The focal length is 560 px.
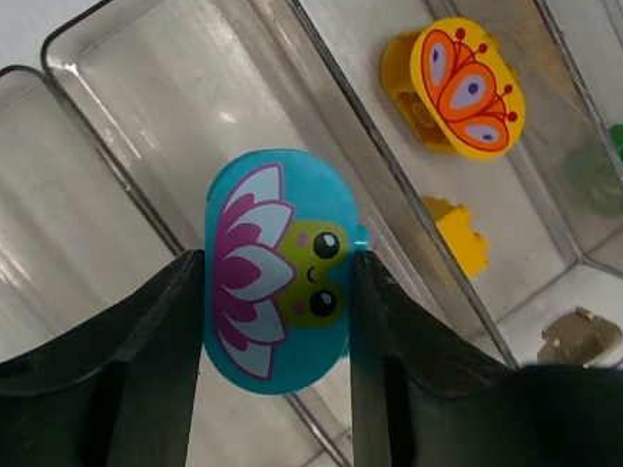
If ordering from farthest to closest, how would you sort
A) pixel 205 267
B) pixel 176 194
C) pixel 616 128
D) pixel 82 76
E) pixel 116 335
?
pixel 616 128 → pixel 176 194 → pixel 82 76 → pixel 205 267 → pixel 116 335

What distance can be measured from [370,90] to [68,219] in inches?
5.69

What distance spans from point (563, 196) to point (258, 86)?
160 millimetres

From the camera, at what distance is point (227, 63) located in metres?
0.235

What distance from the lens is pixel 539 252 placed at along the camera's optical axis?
29.5 cm

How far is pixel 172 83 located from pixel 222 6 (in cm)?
3.9

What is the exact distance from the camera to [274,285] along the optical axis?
141 mm

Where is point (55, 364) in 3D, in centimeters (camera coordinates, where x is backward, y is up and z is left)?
(-7.5, -1.8, 3.5)

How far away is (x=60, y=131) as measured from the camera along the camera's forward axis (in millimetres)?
225

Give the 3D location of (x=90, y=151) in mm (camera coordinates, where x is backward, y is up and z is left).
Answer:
(-230, 35, 93)

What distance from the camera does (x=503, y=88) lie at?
0.234m

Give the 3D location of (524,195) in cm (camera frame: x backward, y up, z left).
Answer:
(-28.6, 1.9, -10.8)

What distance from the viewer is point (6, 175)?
0.224 meters

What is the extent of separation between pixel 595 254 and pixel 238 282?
0.222 metres

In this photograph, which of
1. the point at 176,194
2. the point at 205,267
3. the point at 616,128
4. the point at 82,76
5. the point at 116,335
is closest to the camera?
the point at 116,335

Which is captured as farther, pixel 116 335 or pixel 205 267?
pixel 205 267

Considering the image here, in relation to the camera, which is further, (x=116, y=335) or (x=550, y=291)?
(x=550, y=291)

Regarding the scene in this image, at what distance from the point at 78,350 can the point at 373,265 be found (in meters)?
0.069

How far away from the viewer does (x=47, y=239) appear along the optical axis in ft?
0.768

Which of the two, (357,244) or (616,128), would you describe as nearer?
(357,244)

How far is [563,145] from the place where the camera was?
0.248 metres

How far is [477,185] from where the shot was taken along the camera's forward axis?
0.278 metres

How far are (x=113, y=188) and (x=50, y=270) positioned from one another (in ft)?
0.146
